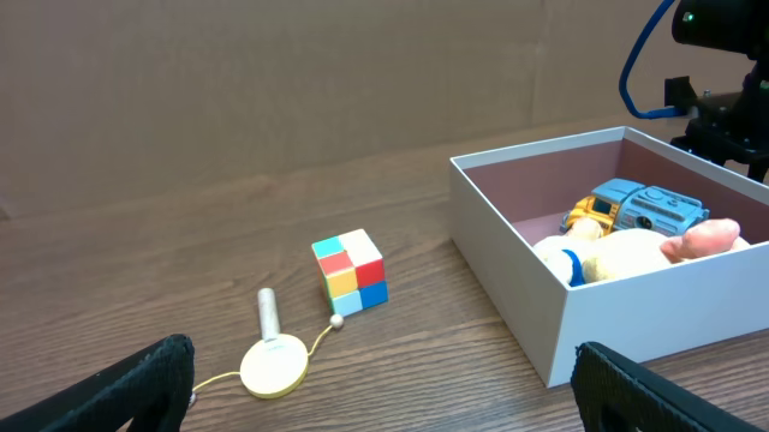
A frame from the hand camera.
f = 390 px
Prompt: If I draw an arrow from the toy truck at (626, 204) to the gripper, does it point left or right?
A. right
B. left
Response: B

Prompt: Does moving the toy truck at (626, 204) a short way to the left in the image take it farther from the colour cube at (349, 257)?
A. no
B. yes
Response: A

